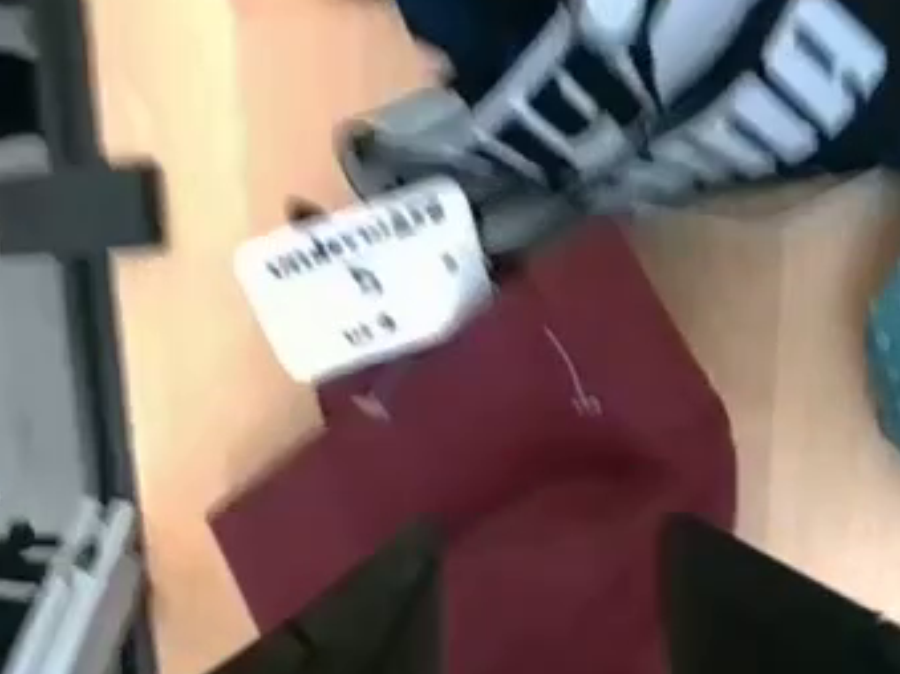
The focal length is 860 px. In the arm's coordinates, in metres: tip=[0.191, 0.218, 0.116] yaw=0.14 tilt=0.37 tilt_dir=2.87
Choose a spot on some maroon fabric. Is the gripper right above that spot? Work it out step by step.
Maroon fabric: at (540, 436)
Where the gripper would land: (641, 408)
Offset right in the image ≈ -0.022 m
Offset up in the image ≈ -0.009 m
Image right, in the arm's axes = (cos(yaw), sin(yaw)) = (cos(0.14), sin(0.14)) = (0.990, 0.140)
Image up, in the arm's axes = (-sin(yaw), cos(yaw)) = (-0.140, 0.990)
Move = offset right × image right + offset up × image up = -0.022 × (0.990, 0.140) + (-0.009) × (-0.140, 0.990) = (-0.021, -0.012) m
New position = tip + move = (0.191, 0.218) + (-0.021, -0.012) = (0.170, 0.206) m
Distance to move = √((-0.021)² + (-0.012)²) = 0.024 m
Lined up (within 0.02 m)? 0.024 ≥ 0.02, so no
